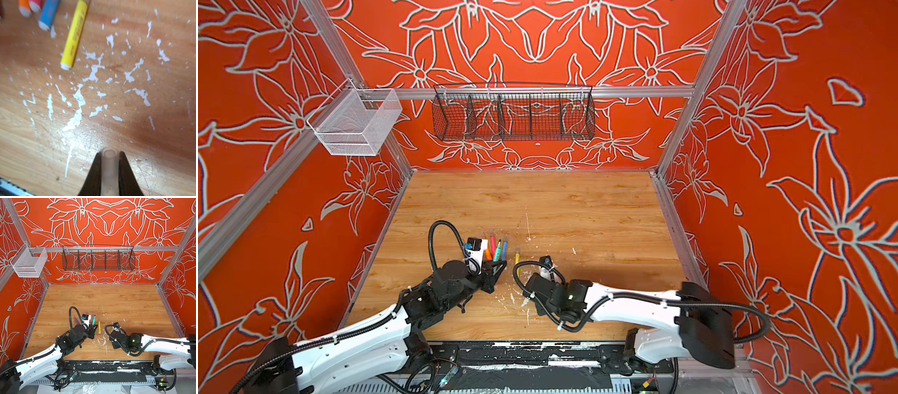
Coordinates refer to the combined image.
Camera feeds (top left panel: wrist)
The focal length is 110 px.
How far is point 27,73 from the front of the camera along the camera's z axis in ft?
0.633

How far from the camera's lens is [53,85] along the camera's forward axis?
0.595 feet

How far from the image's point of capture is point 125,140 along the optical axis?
5.95 inches

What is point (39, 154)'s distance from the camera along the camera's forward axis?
0.591ft

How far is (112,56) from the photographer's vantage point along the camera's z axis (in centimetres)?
16.2

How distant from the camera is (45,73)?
186 mm

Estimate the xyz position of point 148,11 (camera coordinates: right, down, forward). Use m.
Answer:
(0.075, -0.121, 0.153)

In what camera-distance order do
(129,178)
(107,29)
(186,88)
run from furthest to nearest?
(107,29)
(186,88)
(129,178)

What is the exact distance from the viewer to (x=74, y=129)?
16.9 centimetres

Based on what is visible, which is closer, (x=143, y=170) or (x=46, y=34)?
(x=143, y=170)

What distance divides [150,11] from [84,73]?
13.0cm

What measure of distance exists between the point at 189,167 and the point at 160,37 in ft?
0.553

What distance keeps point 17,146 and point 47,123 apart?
0.198 ft

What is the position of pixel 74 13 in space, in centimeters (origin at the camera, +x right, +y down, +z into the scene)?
(-3.7, -12.8, 18.0)

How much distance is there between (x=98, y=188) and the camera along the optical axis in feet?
0.214

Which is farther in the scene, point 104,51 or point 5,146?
point 5,146

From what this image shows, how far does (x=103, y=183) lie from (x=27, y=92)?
0.567 ft
